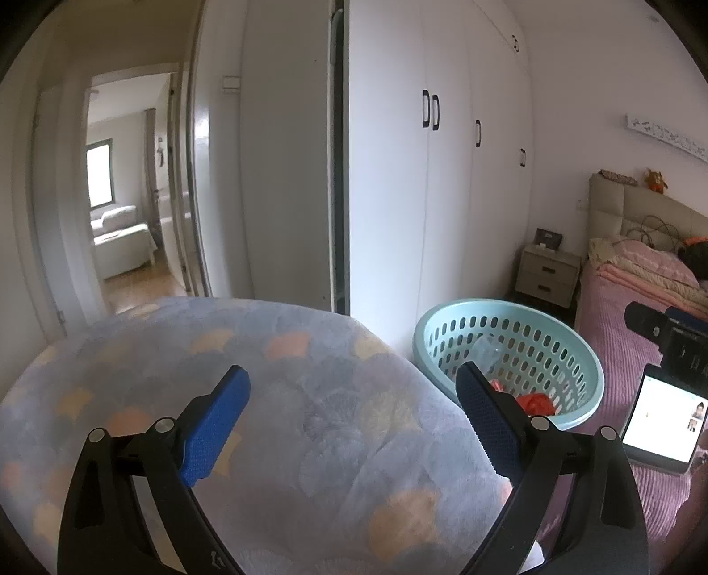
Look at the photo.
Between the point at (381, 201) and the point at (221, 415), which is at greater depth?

The point at (381, 201).

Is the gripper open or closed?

It is open.

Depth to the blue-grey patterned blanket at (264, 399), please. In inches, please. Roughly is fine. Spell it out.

Eight inches.

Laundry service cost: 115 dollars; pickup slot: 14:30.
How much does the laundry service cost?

115 dollars

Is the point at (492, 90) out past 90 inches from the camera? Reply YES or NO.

NO.

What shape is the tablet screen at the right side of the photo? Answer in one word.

Rectangular

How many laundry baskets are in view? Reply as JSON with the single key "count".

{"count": 1}

